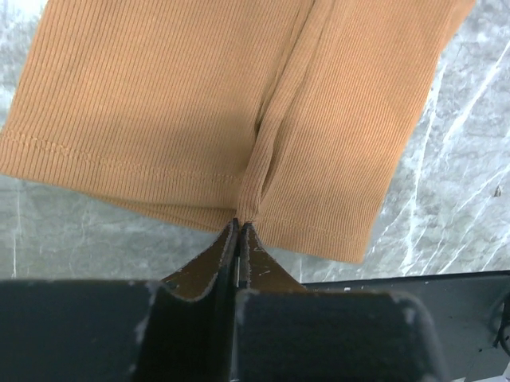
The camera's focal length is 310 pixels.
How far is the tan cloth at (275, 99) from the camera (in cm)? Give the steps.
Real size ≈ 19.2 cm
Edges: (33, 42), (410, 132)
Size in pixels = √((410 − 33)² + (132 − 42)²) = 388 px
Distance = focal length × real size / size in pixels = 310 × 19.2 / 388 = 15.3 cm
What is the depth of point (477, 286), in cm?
27.4
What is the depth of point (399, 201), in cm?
21.0
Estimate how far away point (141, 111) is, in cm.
13.6
